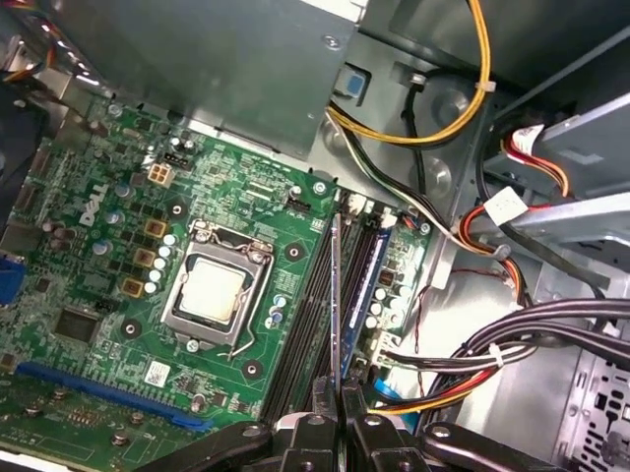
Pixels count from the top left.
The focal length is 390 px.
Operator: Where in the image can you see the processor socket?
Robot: x=215, y=293
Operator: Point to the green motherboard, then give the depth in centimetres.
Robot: x=90, y=247, 22.9 centimeters
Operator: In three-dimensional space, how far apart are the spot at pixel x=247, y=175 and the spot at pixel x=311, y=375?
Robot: 12.8 centimeters
